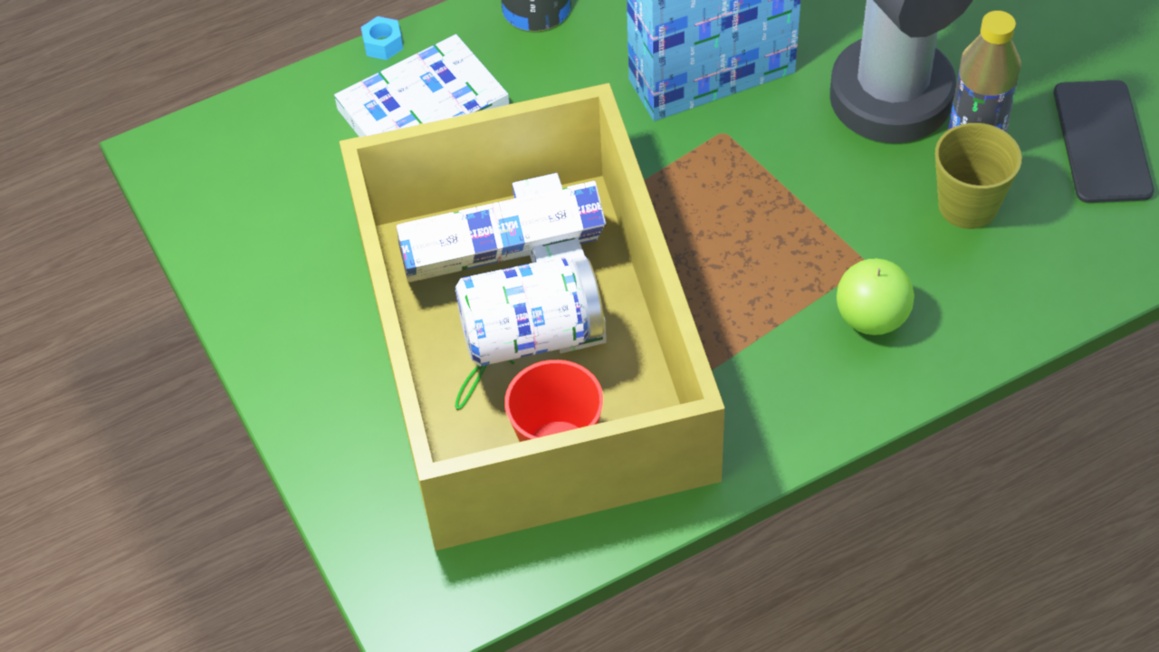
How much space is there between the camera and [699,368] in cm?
160.2

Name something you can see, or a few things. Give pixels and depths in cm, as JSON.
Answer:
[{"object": "box", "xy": [499, 231], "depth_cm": 174.0}]

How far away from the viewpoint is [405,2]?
10.460ft

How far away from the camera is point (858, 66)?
1.906 m

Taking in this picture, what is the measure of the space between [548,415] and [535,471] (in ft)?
0.414

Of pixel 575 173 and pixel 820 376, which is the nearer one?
pixel 820 376

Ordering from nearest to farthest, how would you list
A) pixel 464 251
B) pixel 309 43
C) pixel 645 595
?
pixel 464 251 → pixel 645 595 → pixel 309 43

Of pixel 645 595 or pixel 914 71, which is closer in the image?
pixel 914 71

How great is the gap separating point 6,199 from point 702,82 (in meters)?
1.480

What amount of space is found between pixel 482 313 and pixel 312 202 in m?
0.318

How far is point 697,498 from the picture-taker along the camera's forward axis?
1667mm

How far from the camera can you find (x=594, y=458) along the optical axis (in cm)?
159.0

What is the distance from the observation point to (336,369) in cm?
176.1

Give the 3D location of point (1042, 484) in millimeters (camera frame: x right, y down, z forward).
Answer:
(637, 219, 2603)

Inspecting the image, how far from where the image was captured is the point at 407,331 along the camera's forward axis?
1.780 metres

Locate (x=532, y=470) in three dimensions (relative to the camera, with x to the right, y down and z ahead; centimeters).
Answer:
(-3.9, 12.1, 158.1)

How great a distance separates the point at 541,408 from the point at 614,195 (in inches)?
9.94

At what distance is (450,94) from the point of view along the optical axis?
1.923m
